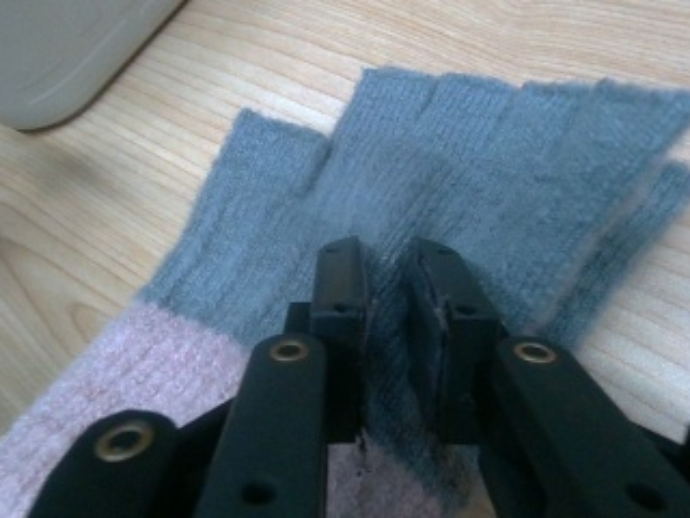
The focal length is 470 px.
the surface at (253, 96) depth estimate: 17.2cm
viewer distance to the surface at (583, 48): 15.2cm
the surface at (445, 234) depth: 10.5cm
